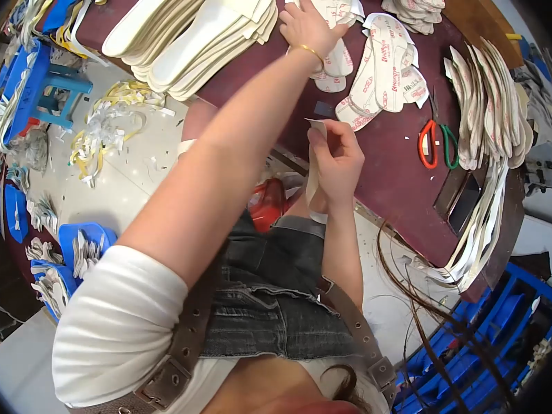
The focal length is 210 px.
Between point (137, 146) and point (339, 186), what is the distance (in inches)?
44.97

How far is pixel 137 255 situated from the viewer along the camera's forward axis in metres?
0.107

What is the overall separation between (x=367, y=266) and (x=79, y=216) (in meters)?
1.932

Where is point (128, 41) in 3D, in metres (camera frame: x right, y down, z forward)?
(-0.195, -0.225, 0.164)

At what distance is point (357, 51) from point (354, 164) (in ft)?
0.822

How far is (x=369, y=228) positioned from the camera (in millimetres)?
1131

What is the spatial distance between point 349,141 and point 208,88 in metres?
0.258

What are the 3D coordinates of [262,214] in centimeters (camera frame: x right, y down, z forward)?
(-3.6, 1.9, 55.1)

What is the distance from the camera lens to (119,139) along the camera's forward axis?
0.927m

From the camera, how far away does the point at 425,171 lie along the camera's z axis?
0.358 m

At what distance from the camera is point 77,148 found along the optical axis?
85.8 cm

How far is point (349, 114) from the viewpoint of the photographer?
328mm

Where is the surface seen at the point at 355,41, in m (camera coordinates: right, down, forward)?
(0.162, -0.321, 0.299)

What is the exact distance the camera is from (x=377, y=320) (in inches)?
48.73

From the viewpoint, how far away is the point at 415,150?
35.0 cm

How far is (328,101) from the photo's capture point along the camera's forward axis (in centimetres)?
33.2
